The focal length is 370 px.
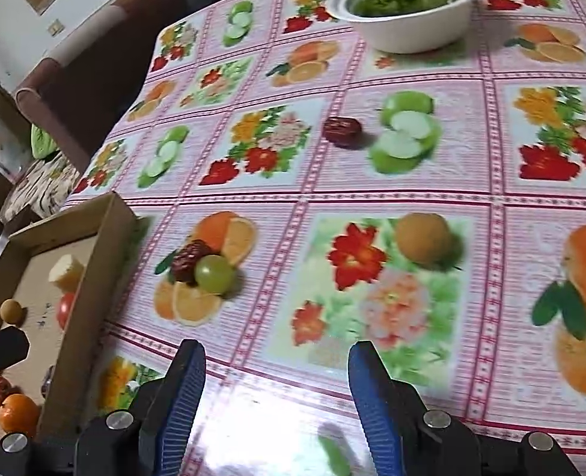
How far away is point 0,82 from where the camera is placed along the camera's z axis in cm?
235.5

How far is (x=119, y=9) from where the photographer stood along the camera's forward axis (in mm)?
1279

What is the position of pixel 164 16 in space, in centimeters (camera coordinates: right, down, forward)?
(-60.0, -107.7, 147.8)

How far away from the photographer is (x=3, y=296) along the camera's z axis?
1.074 ft

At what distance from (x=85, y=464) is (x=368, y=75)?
0.33 m

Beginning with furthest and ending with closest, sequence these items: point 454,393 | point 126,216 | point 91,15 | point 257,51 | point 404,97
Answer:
point 91,15 → point 257,51 → point 126,216 → point 404,97 → point 454,393

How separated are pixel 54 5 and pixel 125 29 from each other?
1124mm

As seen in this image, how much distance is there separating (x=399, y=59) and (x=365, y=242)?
7.68 inches

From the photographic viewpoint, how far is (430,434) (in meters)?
0.07

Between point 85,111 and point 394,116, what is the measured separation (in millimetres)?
1358

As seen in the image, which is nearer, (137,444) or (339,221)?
(137,444)

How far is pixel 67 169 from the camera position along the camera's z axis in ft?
5.58

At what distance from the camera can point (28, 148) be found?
105.13 inches

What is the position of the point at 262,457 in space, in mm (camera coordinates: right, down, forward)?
(-13, 103, 153)

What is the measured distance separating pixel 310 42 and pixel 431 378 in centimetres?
37.3

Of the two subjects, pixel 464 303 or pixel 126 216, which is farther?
pixel 126 216

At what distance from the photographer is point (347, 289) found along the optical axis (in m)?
0.19

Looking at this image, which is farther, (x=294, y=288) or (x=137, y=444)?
(x=294, y=288)

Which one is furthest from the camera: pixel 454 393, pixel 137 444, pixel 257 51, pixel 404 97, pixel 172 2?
pixel 172 2

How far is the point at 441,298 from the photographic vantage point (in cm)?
16.6

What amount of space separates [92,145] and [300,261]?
4.506 ft

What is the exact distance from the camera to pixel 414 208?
0.20 meters

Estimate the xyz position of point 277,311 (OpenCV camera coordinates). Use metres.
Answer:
(-0.008, 0.040, 0.201)
